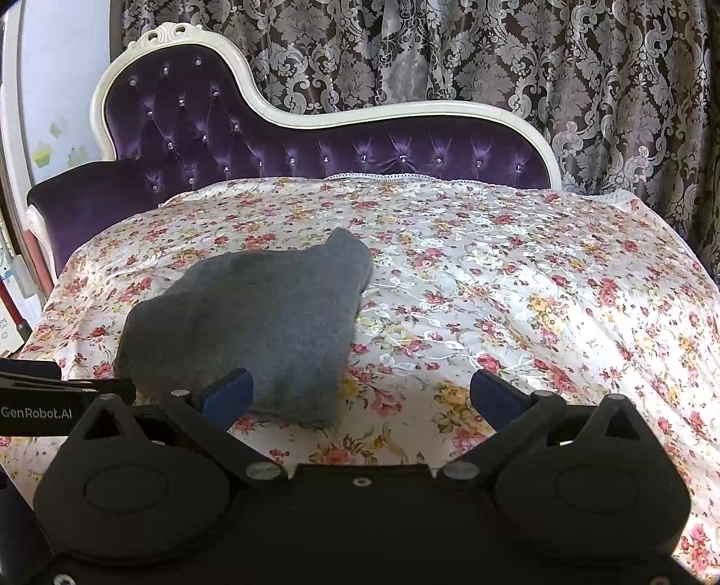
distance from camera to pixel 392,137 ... 70.9 cm.
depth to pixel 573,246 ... 42.7 cm.
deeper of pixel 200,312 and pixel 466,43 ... Pixel 466,43.
